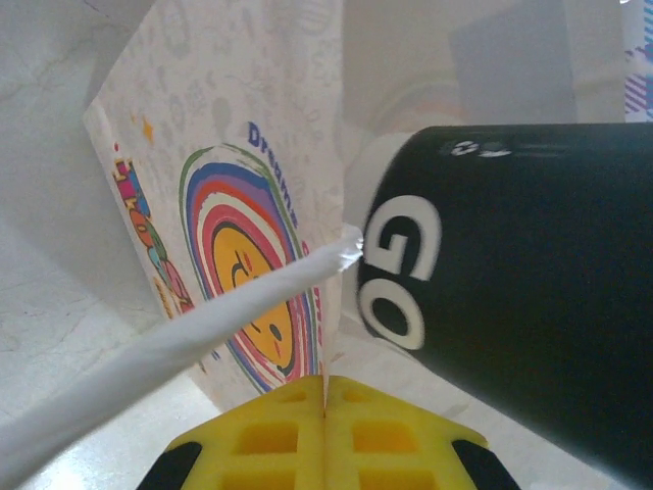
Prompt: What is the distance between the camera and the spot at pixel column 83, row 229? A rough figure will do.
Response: About 29 centimeters from the camera.

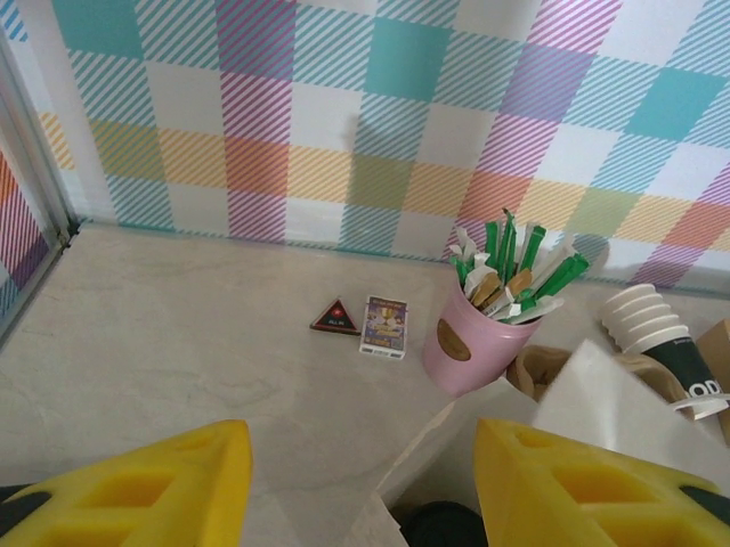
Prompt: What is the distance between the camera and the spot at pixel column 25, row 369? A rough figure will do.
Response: About 51 centimeters from the camera.

